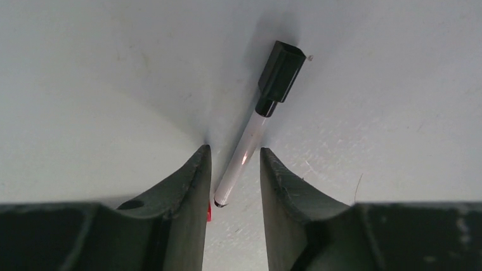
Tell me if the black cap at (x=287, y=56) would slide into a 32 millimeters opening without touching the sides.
yes
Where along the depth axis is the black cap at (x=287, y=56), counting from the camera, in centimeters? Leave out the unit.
11.1
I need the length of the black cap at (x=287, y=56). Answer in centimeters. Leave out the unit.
2.5
